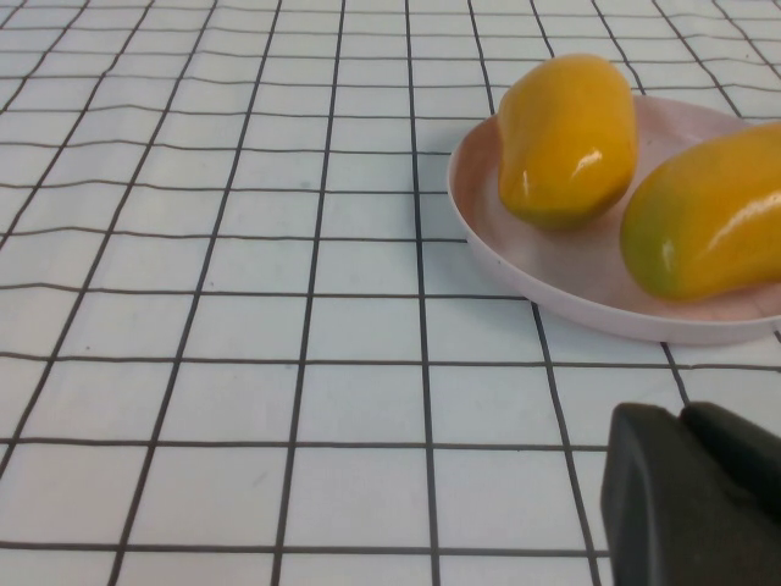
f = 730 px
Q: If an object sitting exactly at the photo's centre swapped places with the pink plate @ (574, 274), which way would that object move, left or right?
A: right
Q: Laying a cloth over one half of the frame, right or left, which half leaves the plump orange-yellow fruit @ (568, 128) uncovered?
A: left
